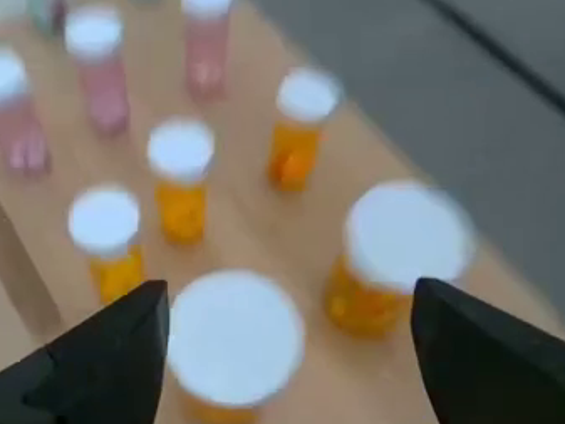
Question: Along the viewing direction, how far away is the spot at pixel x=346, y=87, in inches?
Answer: 65.9

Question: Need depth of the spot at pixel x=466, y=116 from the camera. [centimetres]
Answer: 168.3

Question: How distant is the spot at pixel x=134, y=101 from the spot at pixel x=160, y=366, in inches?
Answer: 9.3

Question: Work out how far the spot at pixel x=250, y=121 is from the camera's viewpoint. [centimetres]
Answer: 30.8

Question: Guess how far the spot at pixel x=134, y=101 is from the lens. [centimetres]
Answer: 30.3

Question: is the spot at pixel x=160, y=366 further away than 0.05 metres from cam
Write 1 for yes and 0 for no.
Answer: 1

